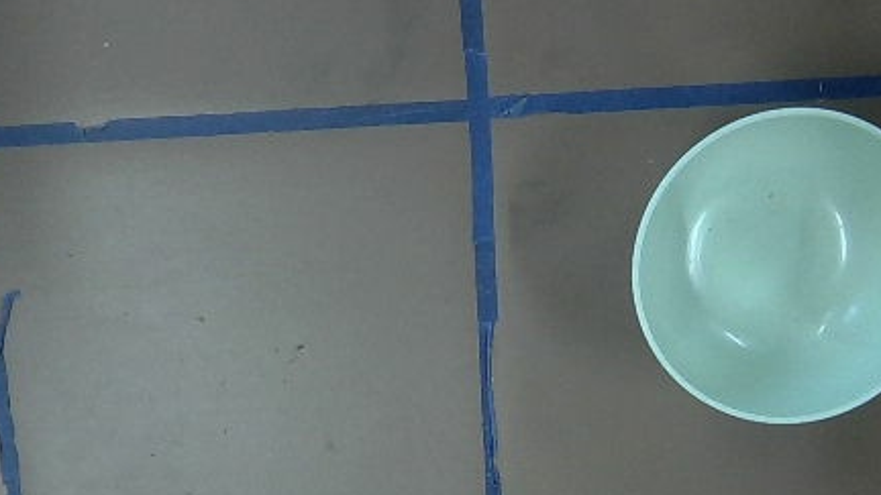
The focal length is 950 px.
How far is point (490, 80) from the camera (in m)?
0.444
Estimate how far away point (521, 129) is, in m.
0.448
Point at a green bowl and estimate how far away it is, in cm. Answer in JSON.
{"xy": [794, 239], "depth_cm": 45.2}
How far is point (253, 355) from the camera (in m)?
0.469
